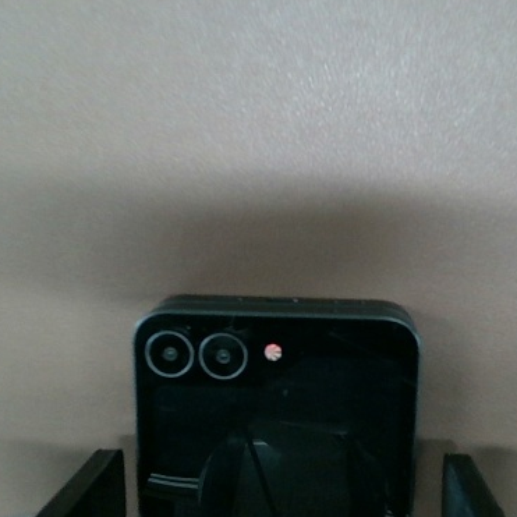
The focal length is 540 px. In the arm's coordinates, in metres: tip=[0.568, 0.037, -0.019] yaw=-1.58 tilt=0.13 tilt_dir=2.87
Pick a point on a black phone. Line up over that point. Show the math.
Black phone: pixel (278, 450)
Where the gripper would land: (285, 465)
Gap right in the image ≈ 0.001 m
Gap up in the image ≈ 0.021 m
Image right, in the arm's axes = (cos(yaw), sin(yaw)) = (cos(-1.58), sin(-1.58)) = (-0.009, -1.000)
Image up, in the arm's axes = (-sin(yaw), cos(yaw)) = (1.000, -0.009)
Move = gap right × image right + gap up × image up = 0.001 × (-0.009, -1.000) + 0.021 × (1.000, -0.009) = (0.021, -0.001) m
New position = tip + move = (0.568, 0.037) + (0.021, -0.001) = (0.589, 0.036) m
Length of the move = √(0.021² + (-0.001)²) = 0.021 m
Lined up before the move (within 0.02 m)? 0.021 ≥ 0.02, so no
